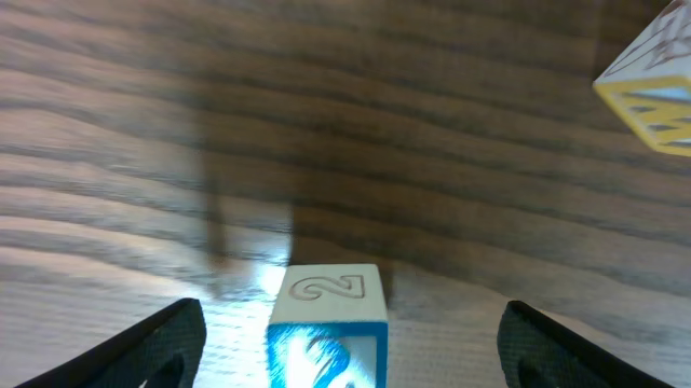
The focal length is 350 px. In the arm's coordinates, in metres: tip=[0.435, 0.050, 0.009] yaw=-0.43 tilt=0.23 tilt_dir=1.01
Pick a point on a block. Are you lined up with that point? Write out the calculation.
Block: at (327, 332)
Going straight down, the gripper lands at: (345, 318)
Error right in the picture ≈ -0.004 m
Error up in the picture ≈ 0.005 m, ignoring height (the point only appears below the landing spot because of the viewpoint)
Picture right, in the arm's axes = (cos(yaw), sin(yaw)) = (cos(-0.43), sin(-0.43)) = (0.909, -0.417)
Picture up, in the arm's axes = (-sin(yaw), cos(yaw)) = (0.417, 0.909)
Move = error right · picture right + error up · picture up = -0.004 · (0.909, -0.417) + 0.005 · (0.417, 0.909) = (-0.002, 0.006) m
Target = tip + move = (0.435, 0.050) + (-0.002, 0.006) = (0.433, 0.056) m
Distance to move = √((-0.002)² + 0.006²) = 0.006 m
Lined up (within 0.02 m)? 0.006 < 0.02, so yes
